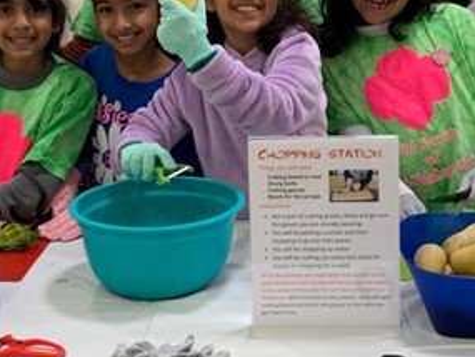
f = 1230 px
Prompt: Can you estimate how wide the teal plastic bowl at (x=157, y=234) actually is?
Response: About 0.8 ft across.

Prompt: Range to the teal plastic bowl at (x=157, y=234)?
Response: Maybe 6.9 ft.

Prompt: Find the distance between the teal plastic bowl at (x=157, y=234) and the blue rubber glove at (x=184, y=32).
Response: Straight line: 1.2 ft.

